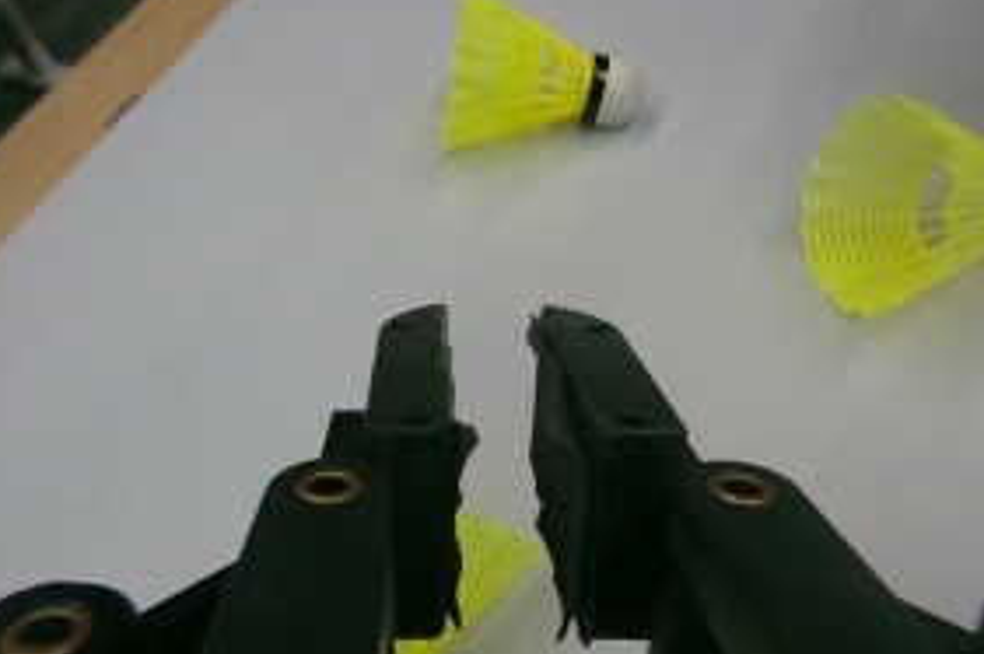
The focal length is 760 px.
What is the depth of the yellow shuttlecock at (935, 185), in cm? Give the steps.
True size ≈ 5.6 cm
Edges: (899, 97), (969, 265)
Size in the image = √((969 − 899)² + (265 − 97)²) = 182 px
Depth = focal length × true size / size in the image = 760 × 5.6 / 182 = 23.4 cm
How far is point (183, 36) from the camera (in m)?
0.435
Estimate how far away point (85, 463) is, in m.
0.282
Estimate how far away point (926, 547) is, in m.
0.210
